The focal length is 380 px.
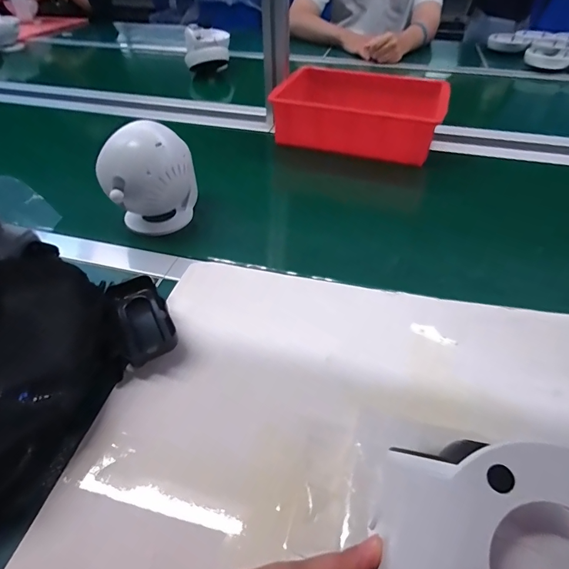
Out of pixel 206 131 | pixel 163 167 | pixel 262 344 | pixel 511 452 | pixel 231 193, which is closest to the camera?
pixel 511 452

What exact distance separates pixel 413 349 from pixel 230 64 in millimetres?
920

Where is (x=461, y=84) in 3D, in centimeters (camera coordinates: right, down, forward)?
(80.9, -91.4, 174.3)

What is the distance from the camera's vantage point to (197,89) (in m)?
1.006

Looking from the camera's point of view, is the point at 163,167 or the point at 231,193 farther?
the point at 231,193

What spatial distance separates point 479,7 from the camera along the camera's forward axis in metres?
1.570

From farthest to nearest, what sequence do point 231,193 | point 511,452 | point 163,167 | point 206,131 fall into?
point 231,193 > point 206,131 > point 163,167 > point 511,452

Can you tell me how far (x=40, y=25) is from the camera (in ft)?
4.384

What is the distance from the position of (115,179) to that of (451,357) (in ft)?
1.368

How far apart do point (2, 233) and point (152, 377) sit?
0.236m

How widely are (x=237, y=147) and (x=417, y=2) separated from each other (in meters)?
0.853

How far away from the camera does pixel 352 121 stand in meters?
0.631

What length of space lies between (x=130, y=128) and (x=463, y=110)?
6.125ft

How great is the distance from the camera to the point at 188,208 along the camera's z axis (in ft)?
1.806

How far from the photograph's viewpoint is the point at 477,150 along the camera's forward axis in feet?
2.456

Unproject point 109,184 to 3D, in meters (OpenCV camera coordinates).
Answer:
(-0.210, -0.120, 0.457)

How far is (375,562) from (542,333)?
1.032ft

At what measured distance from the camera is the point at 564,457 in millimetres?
158

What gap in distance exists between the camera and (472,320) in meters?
0.400

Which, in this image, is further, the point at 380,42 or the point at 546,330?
the point at 380,42

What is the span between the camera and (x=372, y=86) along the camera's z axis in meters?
0.728

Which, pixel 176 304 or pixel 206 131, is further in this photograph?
pixel 206 131

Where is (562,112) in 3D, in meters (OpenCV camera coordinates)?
(1.365, -0.845, 1.877)
